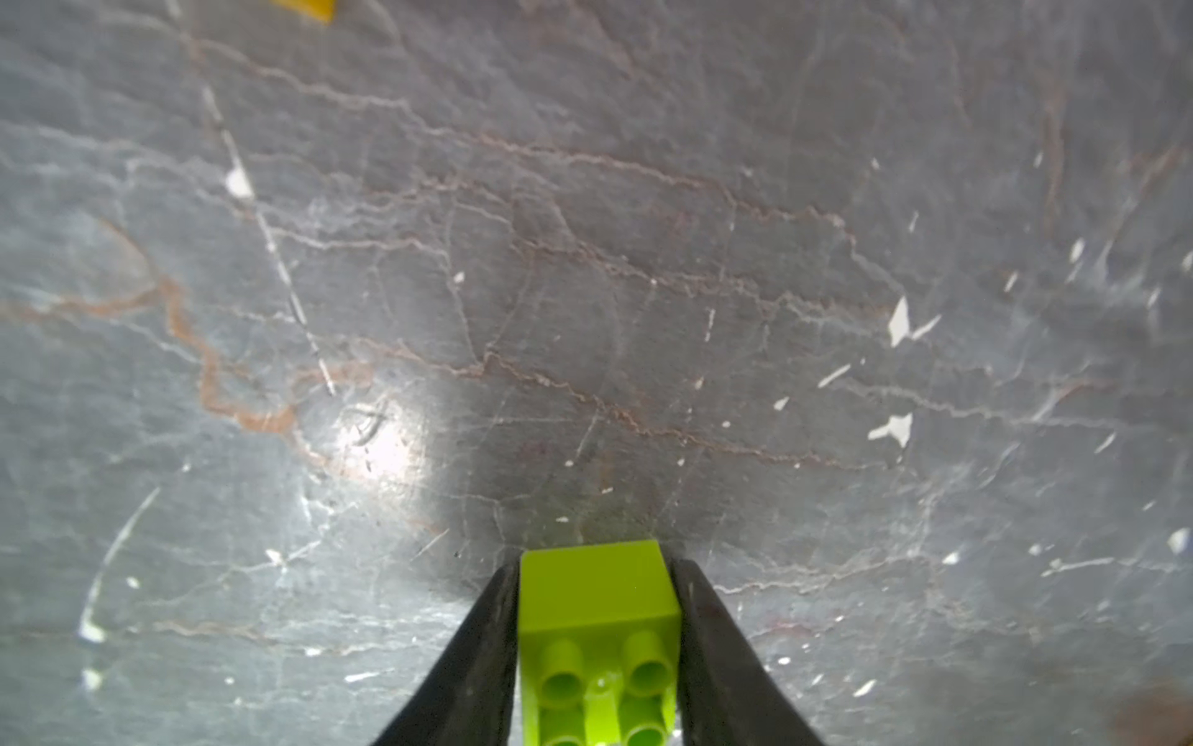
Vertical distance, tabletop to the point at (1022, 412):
0.0 inches
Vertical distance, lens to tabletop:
3.1 inches
